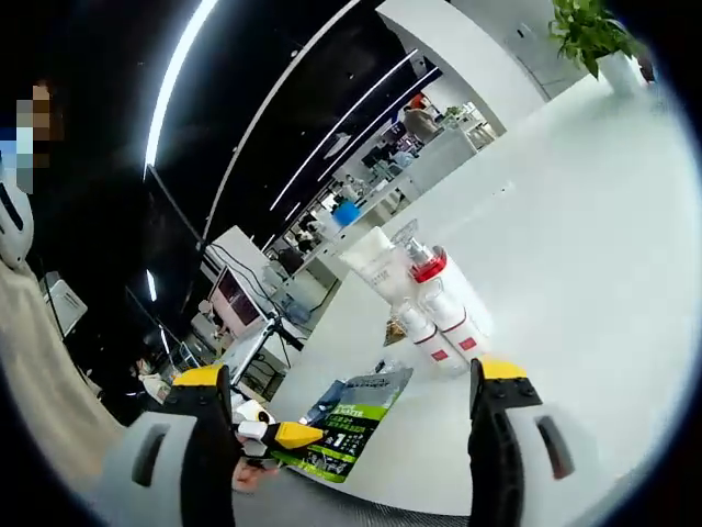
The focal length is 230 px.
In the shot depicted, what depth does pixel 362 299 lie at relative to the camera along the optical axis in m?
0.655

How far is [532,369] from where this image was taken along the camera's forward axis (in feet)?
0.495

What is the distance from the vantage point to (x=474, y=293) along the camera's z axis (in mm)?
227

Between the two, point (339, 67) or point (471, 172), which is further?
point (339, 67)

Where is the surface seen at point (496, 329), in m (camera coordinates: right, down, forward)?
(0.176, 0.080, 0.228)

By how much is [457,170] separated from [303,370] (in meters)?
1.003

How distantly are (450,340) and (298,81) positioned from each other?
3.280 meters

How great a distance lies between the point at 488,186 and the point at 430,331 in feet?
1.751

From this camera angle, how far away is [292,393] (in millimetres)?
497

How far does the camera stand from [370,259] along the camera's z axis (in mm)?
246

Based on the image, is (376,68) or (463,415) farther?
(376,68)

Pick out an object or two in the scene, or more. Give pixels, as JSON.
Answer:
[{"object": "white table", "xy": [570, 253]}]

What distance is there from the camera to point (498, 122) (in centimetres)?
178.7

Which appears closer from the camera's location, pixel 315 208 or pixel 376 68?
pixel 376 68

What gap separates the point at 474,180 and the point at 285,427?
80.8cm

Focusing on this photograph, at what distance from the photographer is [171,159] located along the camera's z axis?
182.6 centimetres

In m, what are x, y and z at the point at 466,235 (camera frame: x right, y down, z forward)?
(0.256, -0.060, 0.456)

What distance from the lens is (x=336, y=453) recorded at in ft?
0.497
